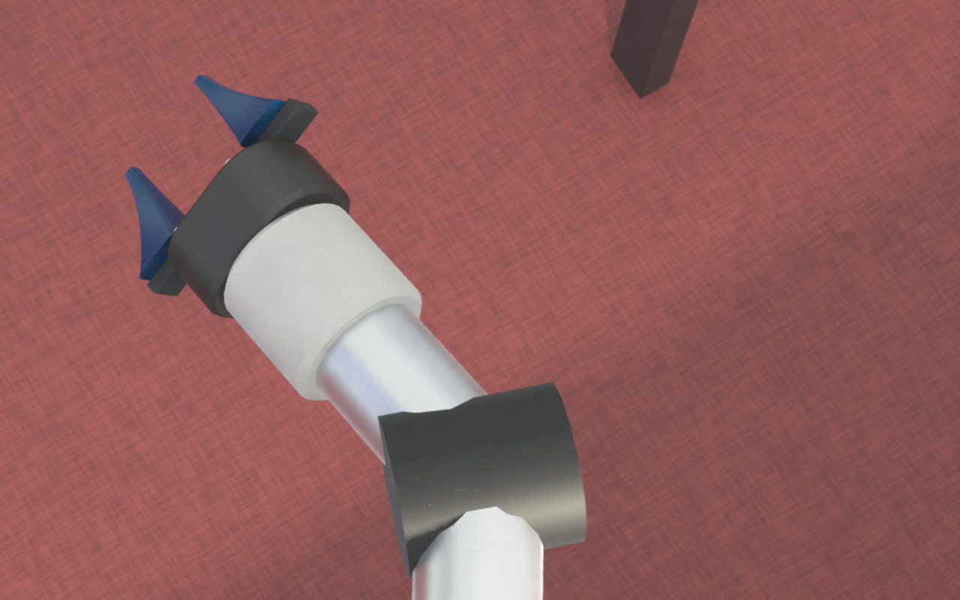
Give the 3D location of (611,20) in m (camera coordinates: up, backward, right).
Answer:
(0.263, -1.938, 0.124)

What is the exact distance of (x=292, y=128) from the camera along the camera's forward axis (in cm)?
80.2

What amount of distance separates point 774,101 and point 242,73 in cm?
49.4

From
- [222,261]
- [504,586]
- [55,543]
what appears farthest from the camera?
[55,543]

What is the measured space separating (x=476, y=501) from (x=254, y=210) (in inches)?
5.70

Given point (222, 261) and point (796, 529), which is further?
point (796, 529)

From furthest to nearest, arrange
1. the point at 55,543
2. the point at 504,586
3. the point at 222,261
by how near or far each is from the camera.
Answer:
1. the point at 55,543
2. the point at 222,261
3. the point at 504,586

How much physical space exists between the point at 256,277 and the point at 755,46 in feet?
4.06

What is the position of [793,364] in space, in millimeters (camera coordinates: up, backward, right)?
(-57, -1848, 281)

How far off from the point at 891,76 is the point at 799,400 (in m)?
0.33

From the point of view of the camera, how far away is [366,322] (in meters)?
0.76

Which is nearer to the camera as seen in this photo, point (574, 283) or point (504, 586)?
point (504, 586)

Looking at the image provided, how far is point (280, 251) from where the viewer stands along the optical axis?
2.520 ft

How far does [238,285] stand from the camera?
0.78 m

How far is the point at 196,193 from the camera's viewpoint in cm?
186.4

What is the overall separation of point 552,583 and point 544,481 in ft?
3.51

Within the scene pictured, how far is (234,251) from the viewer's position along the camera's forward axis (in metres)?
0.78

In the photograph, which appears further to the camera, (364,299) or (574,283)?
(574,283)

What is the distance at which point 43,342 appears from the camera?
71.45 inches

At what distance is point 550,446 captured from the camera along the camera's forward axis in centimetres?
72.6

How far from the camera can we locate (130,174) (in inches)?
32.91

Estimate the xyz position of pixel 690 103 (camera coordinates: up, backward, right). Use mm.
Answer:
(182, -1917, 196)

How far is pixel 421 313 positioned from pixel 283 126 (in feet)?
3.44
